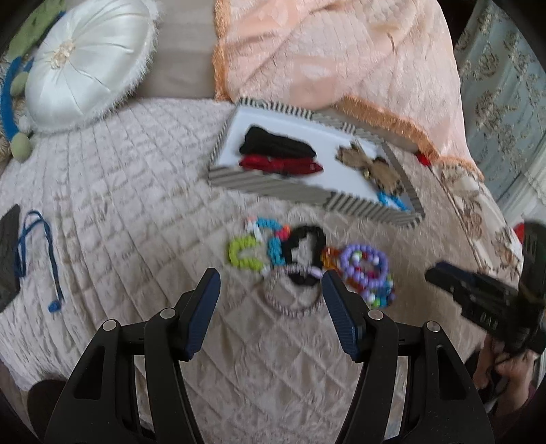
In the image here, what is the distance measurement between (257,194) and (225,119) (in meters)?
0.202

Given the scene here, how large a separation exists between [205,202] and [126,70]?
13.49 inches

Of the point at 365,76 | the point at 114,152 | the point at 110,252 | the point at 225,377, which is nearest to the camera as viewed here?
the point at 225,377

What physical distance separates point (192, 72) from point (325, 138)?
0.360 meters

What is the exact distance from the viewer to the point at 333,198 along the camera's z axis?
25.2cm

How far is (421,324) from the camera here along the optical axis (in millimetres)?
201

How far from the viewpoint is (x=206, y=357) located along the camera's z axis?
141 millimetres

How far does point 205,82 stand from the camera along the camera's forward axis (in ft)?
1.361

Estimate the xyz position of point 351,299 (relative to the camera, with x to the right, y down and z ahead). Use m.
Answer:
(0.036, 0.033, 0.085)

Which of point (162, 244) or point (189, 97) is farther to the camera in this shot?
point (189, 97)

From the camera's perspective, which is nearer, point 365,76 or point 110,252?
point 110,252

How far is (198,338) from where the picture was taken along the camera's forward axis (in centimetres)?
7.4

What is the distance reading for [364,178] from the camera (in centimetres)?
34.3

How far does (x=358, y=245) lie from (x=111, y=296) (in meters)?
0.275

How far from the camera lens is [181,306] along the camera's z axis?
0.263ft

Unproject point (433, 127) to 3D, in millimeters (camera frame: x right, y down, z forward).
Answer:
(504, -300, 452)

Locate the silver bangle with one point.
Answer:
(290, 300)

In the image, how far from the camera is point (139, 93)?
40.5 cm
